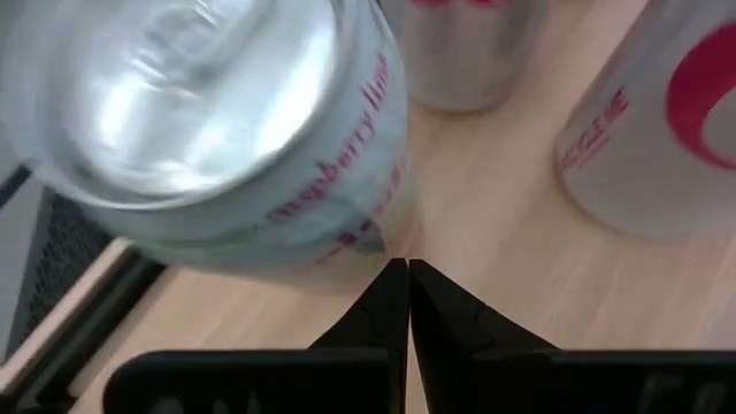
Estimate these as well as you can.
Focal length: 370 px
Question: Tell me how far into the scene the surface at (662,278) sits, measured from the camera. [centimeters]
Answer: 14.2 cm

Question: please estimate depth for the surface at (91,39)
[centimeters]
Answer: 7.5 cm

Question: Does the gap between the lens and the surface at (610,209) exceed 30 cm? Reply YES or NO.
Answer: NO

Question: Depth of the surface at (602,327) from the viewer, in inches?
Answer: 5.5 in

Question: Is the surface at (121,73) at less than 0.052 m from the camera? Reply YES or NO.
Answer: NO

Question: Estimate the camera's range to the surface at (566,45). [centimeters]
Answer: 17.8 cm

